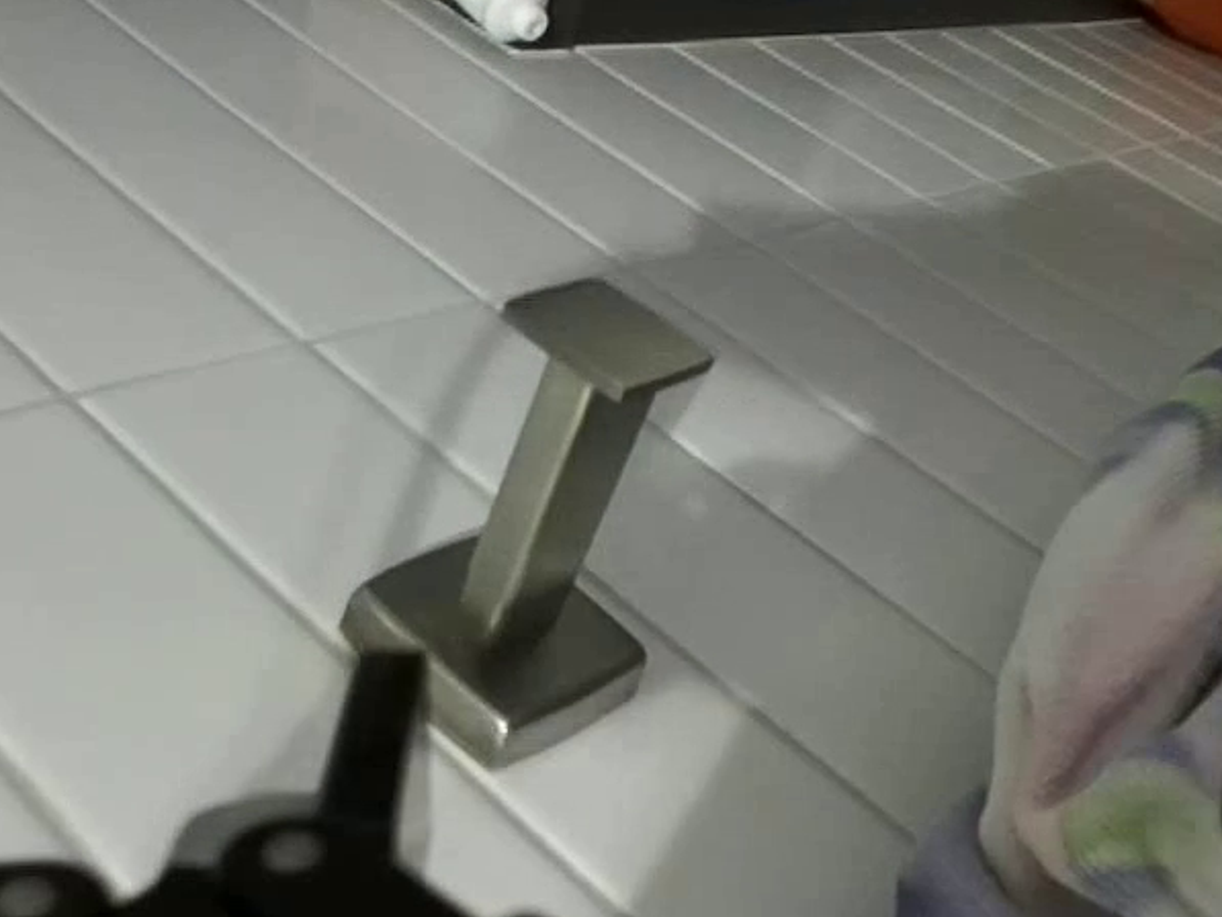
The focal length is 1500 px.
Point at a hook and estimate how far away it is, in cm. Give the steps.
Pixel: (559, 512)
Endpoints: (445, 732), (664, 320)
Apparent size = √((664 − 445)² + (732 − 320)²) = 467 px
Physical size ≈ 9.5 cm
Distance = focal length × physical size / apparent size = 1500 × 9.5 / 467 = 30.5 cm
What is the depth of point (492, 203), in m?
0.530
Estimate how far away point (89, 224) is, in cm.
42.7
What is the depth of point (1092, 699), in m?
0.263
